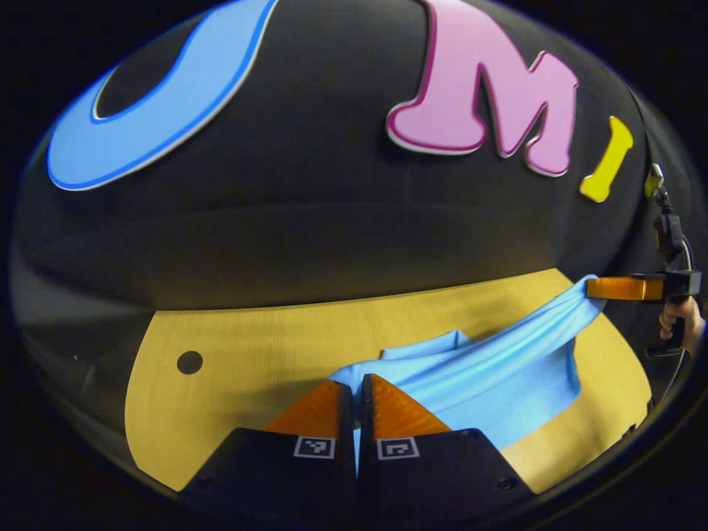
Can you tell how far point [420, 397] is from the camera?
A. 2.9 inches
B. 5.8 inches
B. 5.8 inches
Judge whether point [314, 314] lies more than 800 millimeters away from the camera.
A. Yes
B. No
B. No
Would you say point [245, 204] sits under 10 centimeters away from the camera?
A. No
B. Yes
A. No
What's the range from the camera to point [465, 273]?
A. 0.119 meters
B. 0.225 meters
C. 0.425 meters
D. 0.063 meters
C. 0.425 meters
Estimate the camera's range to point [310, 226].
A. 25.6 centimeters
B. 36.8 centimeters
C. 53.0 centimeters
A. 25.6 centimeters
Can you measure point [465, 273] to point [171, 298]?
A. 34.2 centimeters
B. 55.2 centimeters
B. 55.2 centimeters
